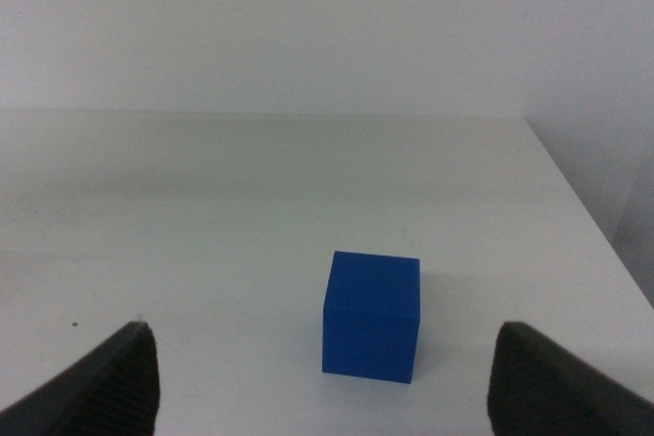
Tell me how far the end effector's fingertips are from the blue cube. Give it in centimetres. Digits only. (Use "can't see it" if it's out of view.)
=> 16.5
